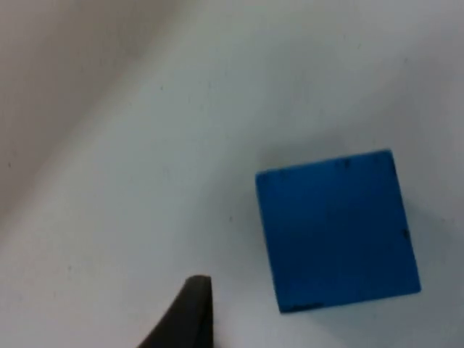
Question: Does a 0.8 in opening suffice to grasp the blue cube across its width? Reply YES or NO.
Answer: NO

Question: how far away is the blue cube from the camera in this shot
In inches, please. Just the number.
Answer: 6.2

